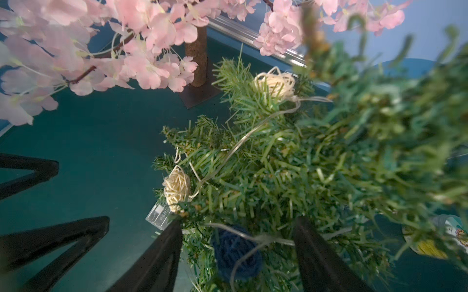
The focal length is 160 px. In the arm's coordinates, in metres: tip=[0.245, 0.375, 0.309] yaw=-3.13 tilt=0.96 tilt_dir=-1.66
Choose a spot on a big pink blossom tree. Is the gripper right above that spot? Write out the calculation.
Big pink blossom tree: pixel (47, 29)
Going straight down, the gripper lands at: (216, 232)
Error right in the image: about -0.168 m
Error up in the image: about 0.143 m
Image right, in the arm's axes = (cos(yaw), sin(yaw)) = (cos(-3.13), sin(-3.13)) = (-1.000, -0.012)
Image up, in the arm's axes = (-sin(yaw), cos(yaw)) = (0.012, -1.000)
Move = error right * image right + error up * image up = -0.168 * (-1.000, -0.012) + 0.143 * (0.012, -1.000) = (0.170, -0.141) m
Goal = tip + move = (0.245, 0.375) + (0.170, -0.141) = (0.415, 0.234) m
Length of the move = sqrt(0.170^2 + (-0.141)^2) = 0.221 m
Lined up (within 0.02 m)? 0.221 >= 0.02, so no
